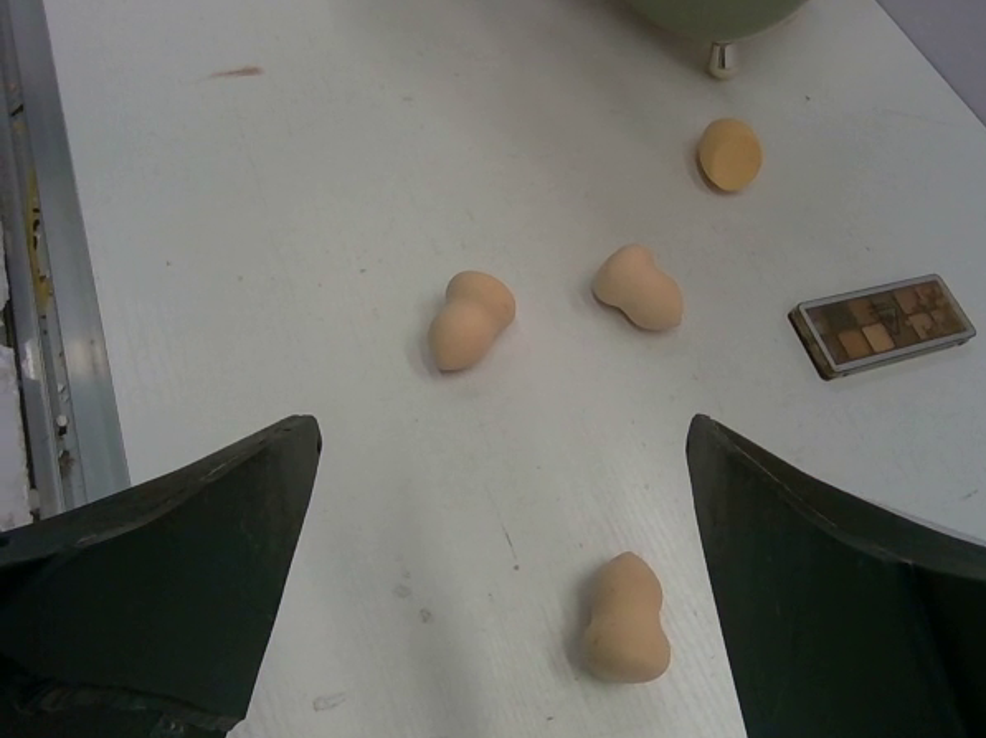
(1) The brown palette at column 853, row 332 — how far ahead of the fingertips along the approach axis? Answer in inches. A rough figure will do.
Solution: 8 inches
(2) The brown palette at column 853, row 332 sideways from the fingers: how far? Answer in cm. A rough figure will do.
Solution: 22 centimeters to the right
